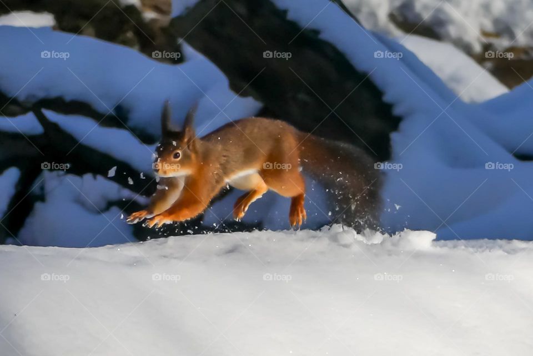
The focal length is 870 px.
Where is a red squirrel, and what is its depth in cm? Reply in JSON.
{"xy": [257, 170], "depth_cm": 112.7}
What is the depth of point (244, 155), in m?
1.115
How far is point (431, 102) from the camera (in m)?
1.174
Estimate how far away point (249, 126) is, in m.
1.133
